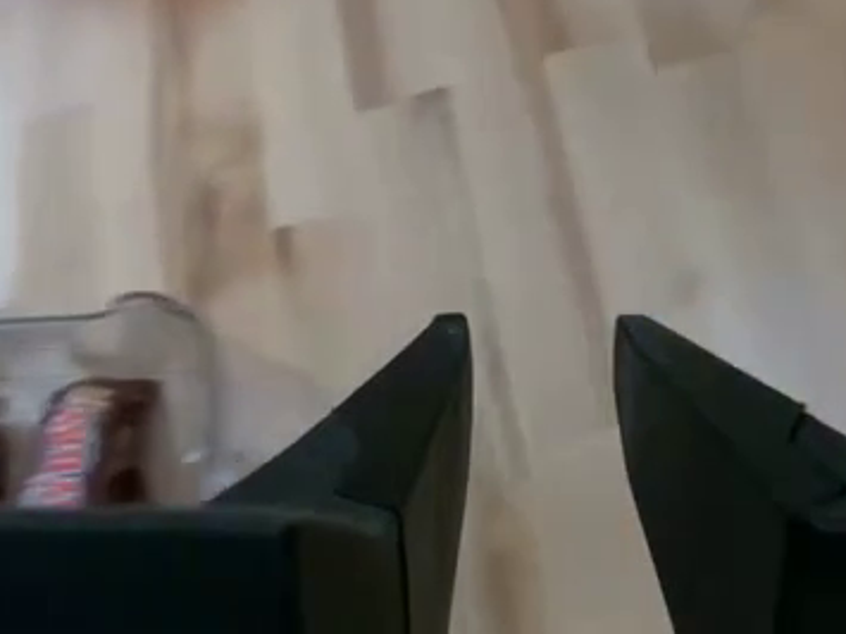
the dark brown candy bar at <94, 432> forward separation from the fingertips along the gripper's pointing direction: 15.0 cm
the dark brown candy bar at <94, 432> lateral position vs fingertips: left by 15.6 cm
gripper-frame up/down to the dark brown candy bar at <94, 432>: down by 12.4 cm
